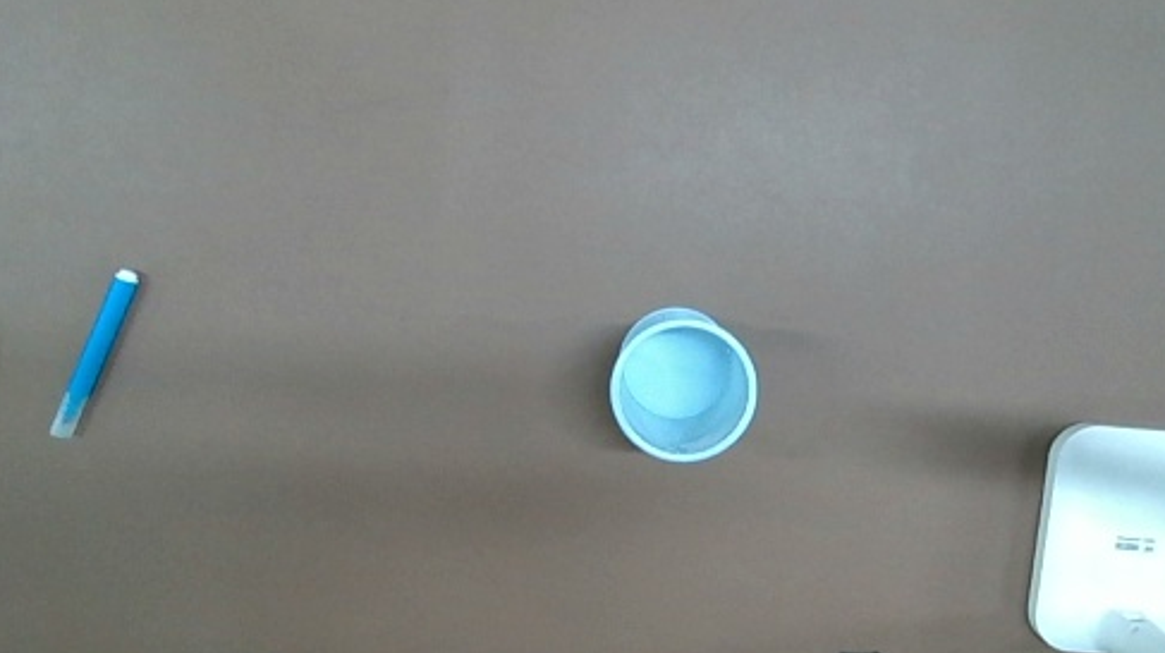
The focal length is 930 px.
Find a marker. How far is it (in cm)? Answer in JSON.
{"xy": [125, 283], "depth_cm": 65.5}
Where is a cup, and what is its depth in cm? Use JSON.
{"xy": [682, 376], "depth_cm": 66.2}
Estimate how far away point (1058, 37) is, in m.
0.643
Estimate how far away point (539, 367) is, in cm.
67.0
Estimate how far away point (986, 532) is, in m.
0.680
